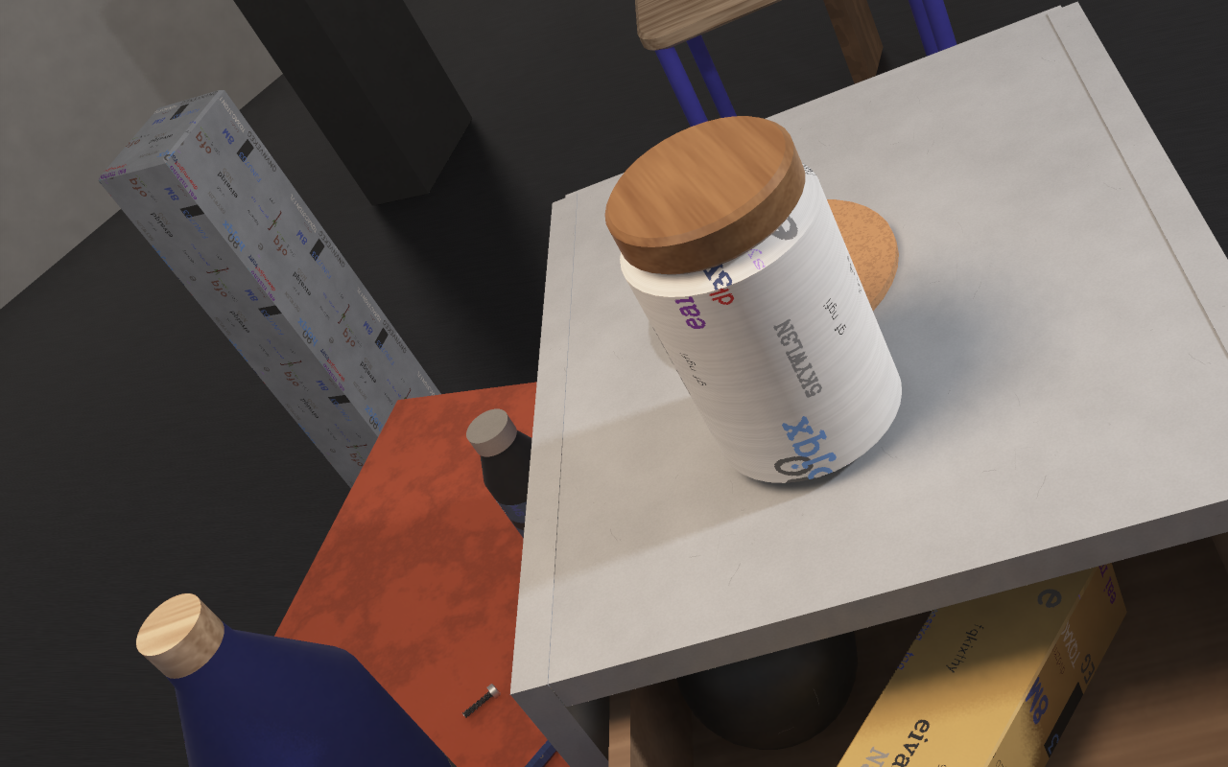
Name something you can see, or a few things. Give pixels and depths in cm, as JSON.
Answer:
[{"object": "jar", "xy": [755, 298], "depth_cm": 40.6}]

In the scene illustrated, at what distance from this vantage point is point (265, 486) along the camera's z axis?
2.369 meters

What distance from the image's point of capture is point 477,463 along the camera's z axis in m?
1.047

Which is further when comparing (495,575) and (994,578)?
(495,575)

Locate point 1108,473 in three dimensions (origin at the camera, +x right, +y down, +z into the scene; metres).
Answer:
(0.153, 0.028, 0.412)

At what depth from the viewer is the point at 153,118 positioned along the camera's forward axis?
1.762m

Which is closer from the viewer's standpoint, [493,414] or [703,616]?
[703,616]

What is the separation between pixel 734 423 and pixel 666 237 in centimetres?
7.8

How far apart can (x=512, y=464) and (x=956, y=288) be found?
411 mm

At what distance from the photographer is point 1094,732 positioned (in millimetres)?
450

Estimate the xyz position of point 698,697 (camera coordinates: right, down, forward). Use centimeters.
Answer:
(3.0, 11.1, 47.0)

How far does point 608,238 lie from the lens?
635 mm

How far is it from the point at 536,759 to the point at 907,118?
0.436m

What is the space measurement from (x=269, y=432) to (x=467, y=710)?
1.736 meters

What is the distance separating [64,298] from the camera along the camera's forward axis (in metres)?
3.384

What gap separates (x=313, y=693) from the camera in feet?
1.808

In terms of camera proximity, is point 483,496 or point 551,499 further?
point 483,496

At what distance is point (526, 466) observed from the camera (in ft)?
2.812
